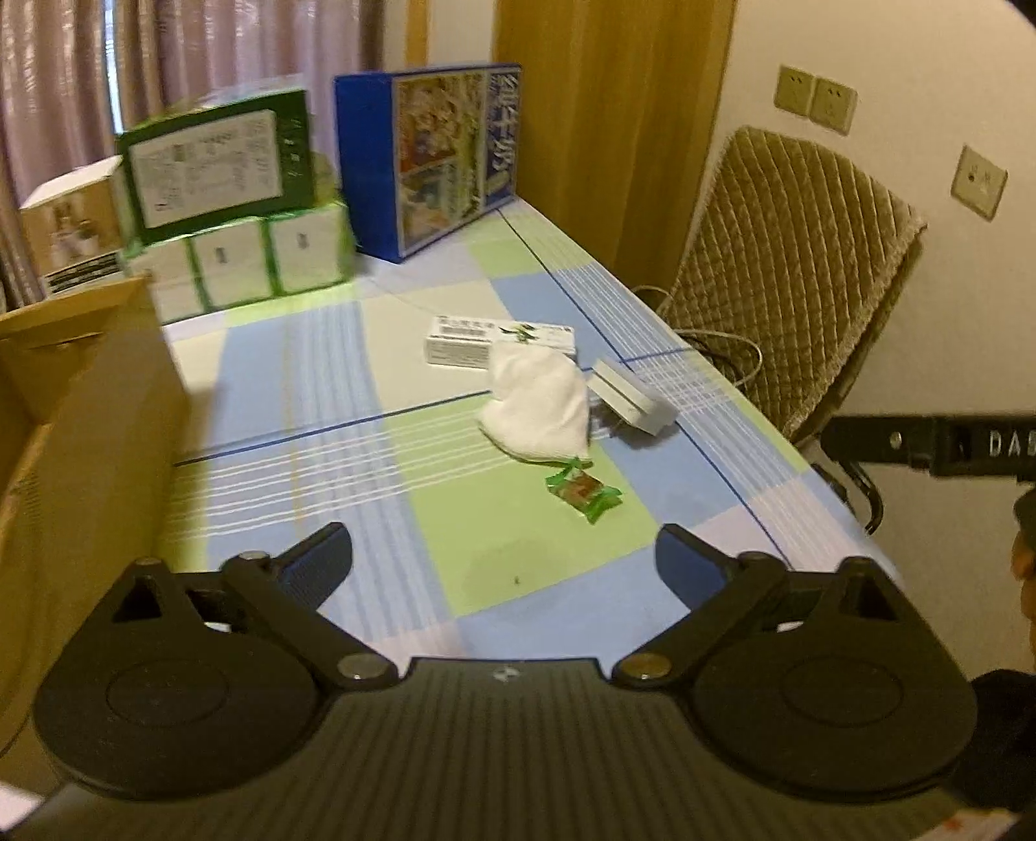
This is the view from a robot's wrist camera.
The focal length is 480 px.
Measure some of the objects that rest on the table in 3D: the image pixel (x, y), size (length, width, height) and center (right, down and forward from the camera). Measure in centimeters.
white cloth: [537, 410]; [8.3, 7.6, 4.9]; [1.4, -1.4, 35.8] cm

